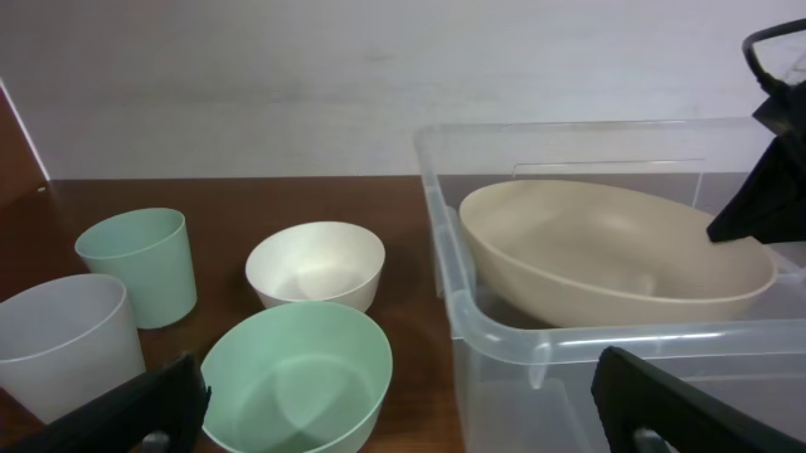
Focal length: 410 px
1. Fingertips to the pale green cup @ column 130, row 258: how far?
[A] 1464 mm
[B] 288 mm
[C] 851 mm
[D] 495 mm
B
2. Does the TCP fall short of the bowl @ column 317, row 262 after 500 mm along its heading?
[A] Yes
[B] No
B
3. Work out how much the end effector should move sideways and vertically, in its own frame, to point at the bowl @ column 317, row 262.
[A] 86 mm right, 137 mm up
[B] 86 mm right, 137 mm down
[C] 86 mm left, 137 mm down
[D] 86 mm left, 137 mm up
C
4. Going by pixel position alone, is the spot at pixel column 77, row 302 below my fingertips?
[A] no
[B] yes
A
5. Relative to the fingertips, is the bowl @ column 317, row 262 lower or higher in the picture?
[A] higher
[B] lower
A
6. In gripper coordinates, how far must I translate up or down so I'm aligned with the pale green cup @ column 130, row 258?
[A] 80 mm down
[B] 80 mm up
A
